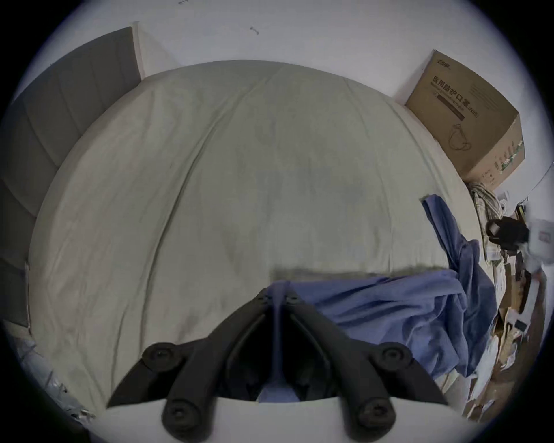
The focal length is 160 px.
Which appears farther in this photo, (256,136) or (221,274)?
(256,136)

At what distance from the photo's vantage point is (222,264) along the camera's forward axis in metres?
0.14

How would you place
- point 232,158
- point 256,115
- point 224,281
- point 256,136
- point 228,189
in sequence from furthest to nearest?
point 256,115
point 256,136
point 232,158
point 228,189
point 224,281

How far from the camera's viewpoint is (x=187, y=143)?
0.655 feet

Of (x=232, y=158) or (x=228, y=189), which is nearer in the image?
(x=228, y=189)

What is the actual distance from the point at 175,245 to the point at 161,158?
0.454ft

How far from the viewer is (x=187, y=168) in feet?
0.59

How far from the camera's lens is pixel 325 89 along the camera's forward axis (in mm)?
383

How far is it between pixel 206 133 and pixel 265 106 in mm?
134

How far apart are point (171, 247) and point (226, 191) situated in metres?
0.08

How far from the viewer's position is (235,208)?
0.544 feet

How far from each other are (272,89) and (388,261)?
430 mm

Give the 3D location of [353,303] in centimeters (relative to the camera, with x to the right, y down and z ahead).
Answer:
(7.7, 8.3, 14.2)

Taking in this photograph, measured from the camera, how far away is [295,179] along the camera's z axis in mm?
193

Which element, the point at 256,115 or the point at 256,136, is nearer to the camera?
the point at 256,136

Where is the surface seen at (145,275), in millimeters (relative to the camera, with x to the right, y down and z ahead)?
(-130, 53, 122)

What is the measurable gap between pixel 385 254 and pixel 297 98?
36.3cm

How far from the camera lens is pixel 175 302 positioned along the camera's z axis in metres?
0.12

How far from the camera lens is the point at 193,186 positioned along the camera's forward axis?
0.17 m

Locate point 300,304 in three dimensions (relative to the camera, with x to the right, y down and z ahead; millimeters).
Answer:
(13, 46, 84)

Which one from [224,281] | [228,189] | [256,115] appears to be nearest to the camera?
[224,281]

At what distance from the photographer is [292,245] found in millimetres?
157

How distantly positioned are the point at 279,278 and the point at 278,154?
0.16 metres
